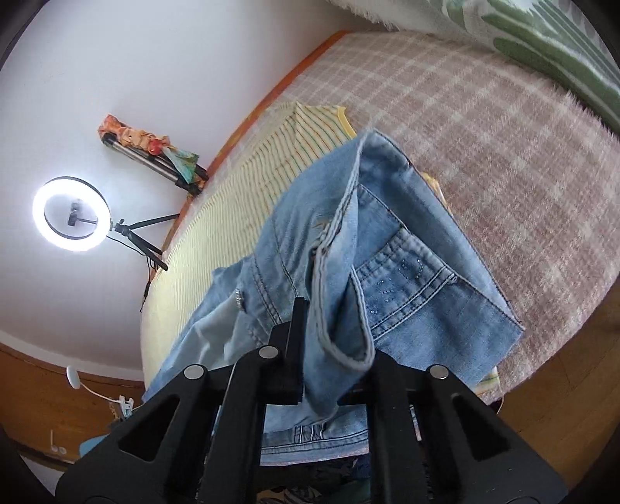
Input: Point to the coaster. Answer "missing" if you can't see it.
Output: missing
